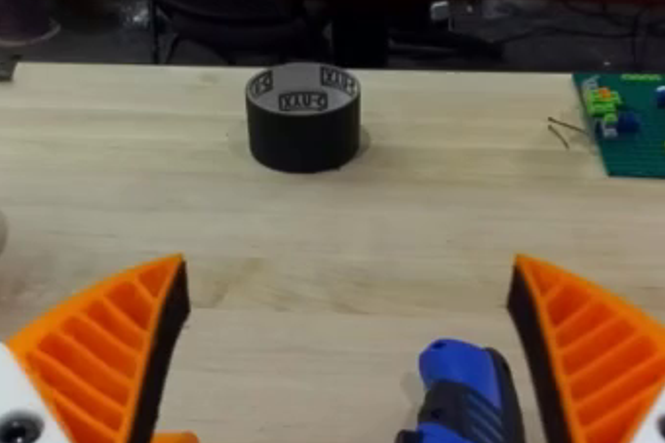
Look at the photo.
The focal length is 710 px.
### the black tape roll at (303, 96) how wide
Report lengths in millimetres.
79 mm wide.

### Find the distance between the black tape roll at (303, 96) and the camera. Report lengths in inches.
Depth: 21.2 in.

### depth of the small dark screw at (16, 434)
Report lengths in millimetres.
Approximately 123 mm.

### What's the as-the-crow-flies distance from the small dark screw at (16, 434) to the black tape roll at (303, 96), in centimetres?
About 43.9 cm.

